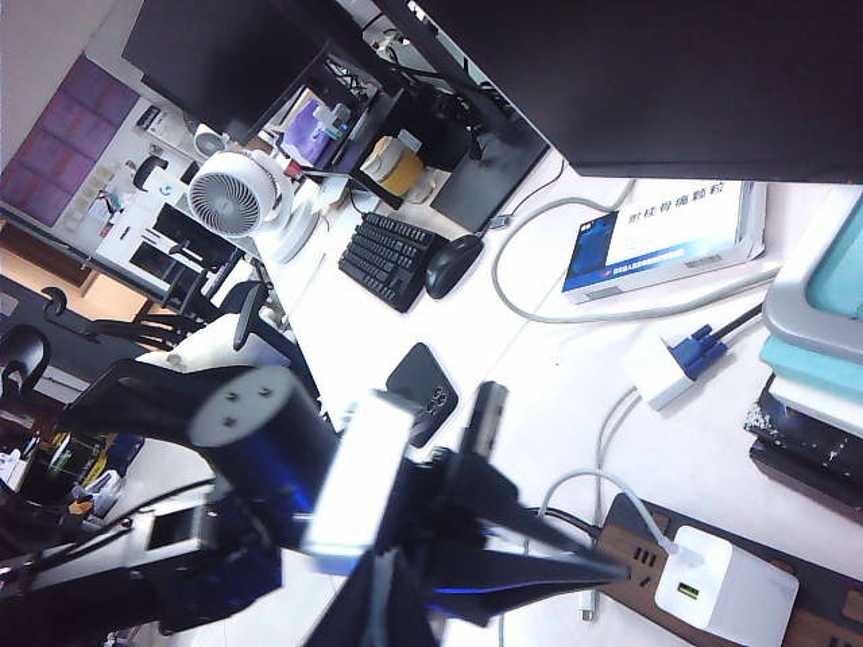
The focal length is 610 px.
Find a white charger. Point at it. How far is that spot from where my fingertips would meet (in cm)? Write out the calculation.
Where the fingertips would meet: at (381, 560), depth ≈ 9.6 cm
White charger: at (730, 593), depth ≈ 30.4 cm
Ahead = object depth − fingertip depth = 30.4 − 9.6 = 20.8 cm
Right of the fingertips ≈ 15.2 cm
Down from the fingertips ≈ 9.7 cm
Straight-line distance = √(ahead² + right² + down²) = √(20.8² + 15.2² + 9.7²) = 27.5 cm
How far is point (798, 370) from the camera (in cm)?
33.4
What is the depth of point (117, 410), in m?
1.74
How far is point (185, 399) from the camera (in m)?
1.81
